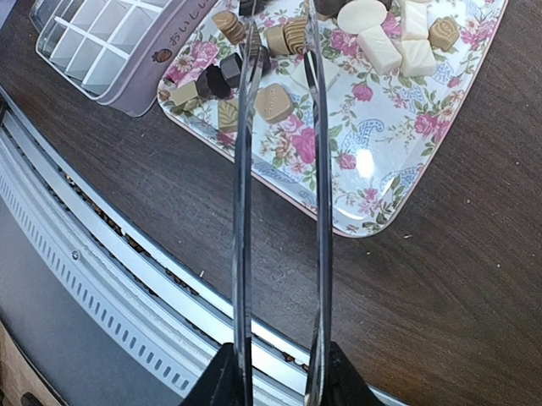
> How far away does the chocolates seen at [275, 101] sit from the point where this was shot? [centimeters]
approx. 20.1 cm
> How far away does the point at [424, 44] sit from the point where this was shot? [centimeters]
approx. 17.2 cm
> How far away does the tray seen at [381, 169] sit from the point where this was shot? [centimeters]
approx. 19.6 cm
> How far away does the point at [273, 123] sit from the point where this was shot? [centimeters]
approx. 21.1 cm
> How far away does the point at [451, 194] sit from the point where this was shot? [centimeters]
approx. 19.1 cm
> How far away does the point at [386, 280] sit from the point where this was shot? [centimeters]
approx. 20.1 cm
